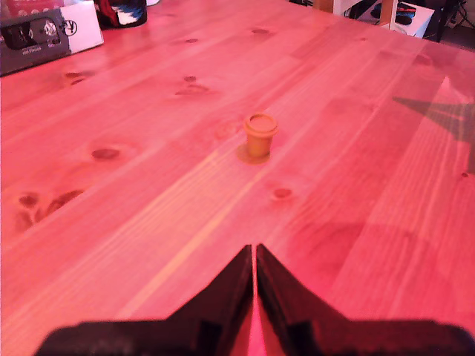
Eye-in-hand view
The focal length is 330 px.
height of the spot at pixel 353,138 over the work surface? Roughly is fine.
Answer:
0 cm
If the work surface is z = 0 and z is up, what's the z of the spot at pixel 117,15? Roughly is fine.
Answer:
2 cm
